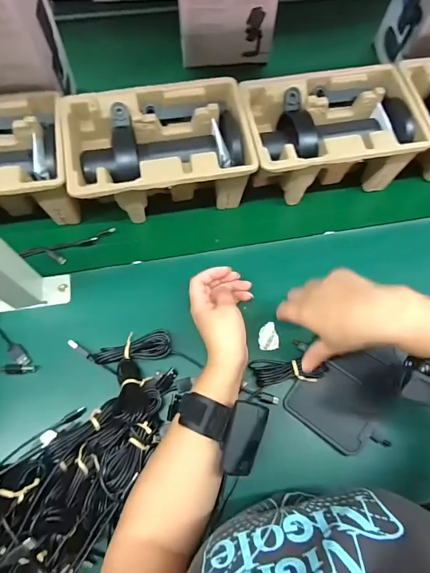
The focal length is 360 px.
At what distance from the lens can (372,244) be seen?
78.9cm

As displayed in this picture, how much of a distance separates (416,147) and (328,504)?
0.419 meters

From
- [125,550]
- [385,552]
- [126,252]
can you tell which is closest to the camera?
[385,552]

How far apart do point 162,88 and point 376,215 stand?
1.279ft

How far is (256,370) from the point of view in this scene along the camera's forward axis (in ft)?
1.448

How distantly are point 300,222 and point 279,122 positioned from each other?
6.36 inches

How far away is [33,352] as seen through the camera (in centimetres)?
44.6

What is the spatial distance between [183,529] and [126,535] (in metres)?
0.051

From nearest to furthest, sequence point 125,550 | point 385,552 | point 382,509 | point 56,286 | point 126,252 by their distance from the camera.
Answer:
point 385,552 → point 382,509 → point 125,550 → point 56,286 → point 126,252

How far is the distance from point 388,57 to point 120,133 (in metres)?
0.505

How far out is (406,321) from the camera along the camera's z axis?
0.999ft

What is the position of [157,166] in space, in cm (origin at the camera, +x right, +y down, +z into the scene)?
(-6.8, -14.2, 43.2)

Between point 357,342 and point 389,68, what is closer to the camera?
point 357,342

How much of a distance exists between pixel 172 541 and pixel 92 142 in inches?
18.59

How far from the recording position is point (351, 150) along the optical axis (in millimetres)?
447

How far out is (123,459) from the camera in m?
0.382

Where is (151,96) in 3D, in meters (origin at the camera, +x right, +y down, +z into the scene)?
(-0.082, -0.245, 0.471)

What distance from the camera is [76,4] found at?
675mm

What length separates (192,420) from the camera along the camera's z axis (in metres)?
0.366

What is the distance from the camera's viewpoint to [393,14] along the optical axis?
23.97 inches

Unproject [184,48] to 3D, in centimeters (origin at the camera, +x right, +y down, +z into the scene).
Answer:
(-4.9, -39.0, 59.9)

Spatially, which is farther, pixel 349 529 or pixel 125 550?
pixel 125 550

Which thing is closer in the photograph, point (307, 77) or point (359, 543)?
point (359, 543)
